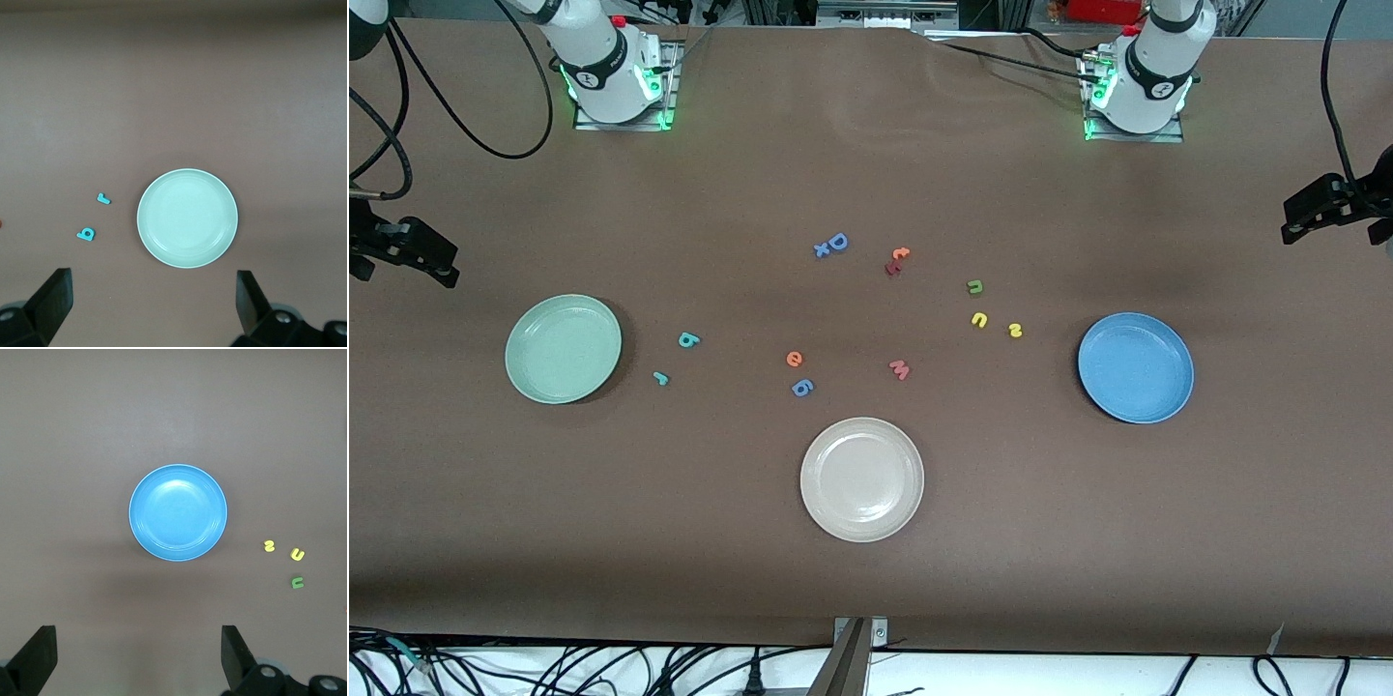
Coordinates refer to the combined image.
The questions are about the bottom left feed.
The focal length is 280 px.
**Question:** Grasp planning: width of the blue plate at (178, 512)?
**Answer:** It's about 19.8 centimeters across.

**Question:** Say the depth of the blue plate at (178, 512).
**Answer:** 58.2 centimeters, roughly.

